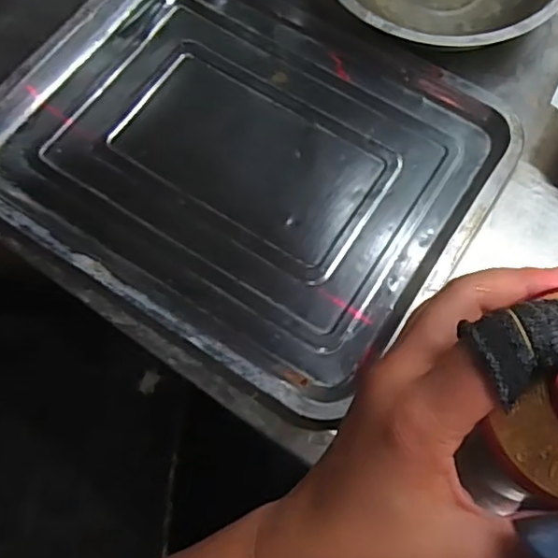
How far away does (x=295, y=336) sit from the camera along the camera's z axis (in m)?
0.39

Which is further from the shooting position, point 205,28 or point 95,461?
point 95,461

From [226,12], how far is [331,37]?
90mm

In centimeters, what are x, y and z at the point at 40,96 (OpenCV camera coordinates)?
(-17.0, -13.8, 47.0)

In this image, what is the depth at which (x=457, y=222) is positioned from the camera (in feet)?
1.23

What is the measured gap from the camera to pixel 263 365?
0.38m

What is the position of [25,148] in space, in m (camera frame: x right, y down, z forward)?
(-0.176, -0.097, 0.463)

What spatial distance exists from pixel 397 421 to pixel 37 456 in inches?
27.35

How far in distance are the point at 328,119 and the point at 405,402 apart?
0.934ft

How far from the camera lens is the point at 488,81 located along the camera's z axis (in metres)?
0.42

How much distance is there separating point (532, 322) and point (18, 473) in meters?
0.74

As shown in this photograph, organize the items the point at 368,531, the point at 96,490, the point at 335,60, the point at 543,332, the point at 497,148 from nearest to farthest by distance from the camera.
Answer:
1. the point at 543,332
2. the point at 368,531
3. the point at 497,148
4. the point at 335,60
5. the point at 96,490

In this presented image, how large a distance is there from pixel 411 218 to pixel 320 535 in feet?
0.79

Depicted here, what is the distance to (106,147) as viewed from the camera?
456mm

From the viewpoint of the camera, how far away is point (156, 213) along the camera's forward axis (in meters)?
0.43

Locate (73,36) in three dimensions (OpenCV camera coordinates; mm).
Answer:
(-152, -188, 477)

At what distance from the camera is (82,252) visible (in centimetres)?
41.3

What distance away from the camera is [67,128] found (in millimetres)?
468

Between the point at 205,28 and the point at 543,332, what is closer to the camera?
the point at 543,332

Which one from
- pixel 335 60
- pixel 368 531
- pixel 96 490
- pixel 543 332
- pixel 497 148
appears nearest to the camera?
pixel 543 332

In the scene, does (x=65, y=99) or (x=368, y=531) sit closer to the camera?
(x=368, y=531)

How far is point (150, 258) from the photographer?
417mm
